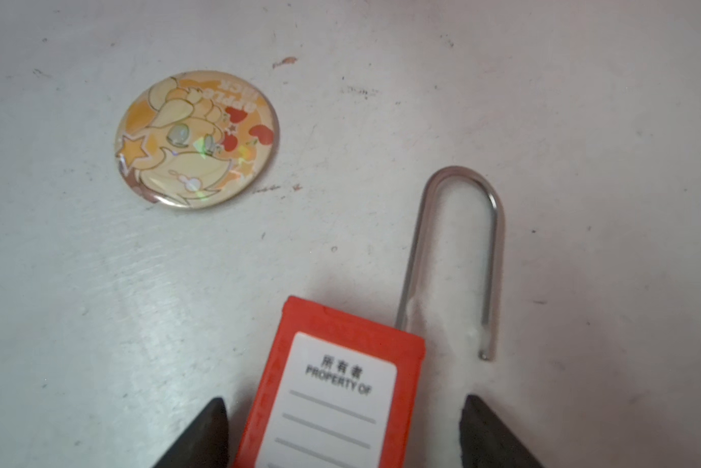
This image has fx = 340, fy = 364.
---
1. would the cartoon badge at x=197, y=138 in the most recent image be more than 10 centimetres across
no
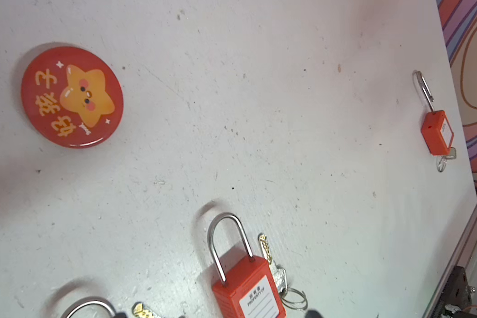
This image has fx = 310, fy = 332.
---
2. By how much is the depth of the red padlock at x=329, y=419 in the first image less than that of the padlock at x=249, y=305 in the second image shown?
12.2 centimetres
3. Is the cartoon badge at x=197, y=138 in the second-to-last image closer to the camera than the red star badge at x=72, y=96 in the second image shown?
yes
